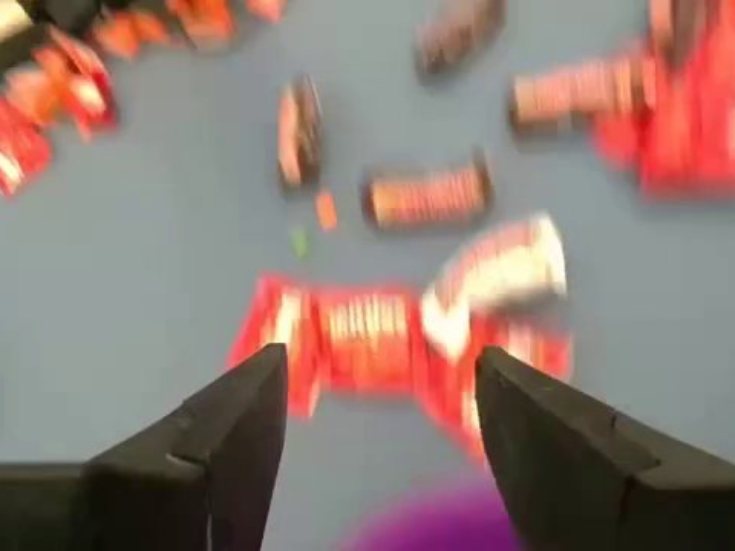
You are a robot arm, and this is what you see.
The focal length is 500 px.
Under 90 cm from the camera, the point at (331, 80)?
Yes.
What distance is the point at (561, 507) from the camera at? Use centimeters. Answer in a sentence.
The depth is 7.4 cm.
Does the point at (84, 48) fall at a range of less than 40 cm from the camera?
No.
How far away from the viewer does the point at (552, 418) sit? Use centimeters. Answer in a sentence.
The camera is 7.6 cm from the point at (552, 418).
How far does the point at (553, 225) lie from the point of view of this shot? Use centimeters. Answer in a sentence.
The camera is 34.2 cm from the point at (553, 225).
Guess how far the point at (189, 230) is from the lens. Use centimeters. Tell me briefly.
42.4 cm or so.
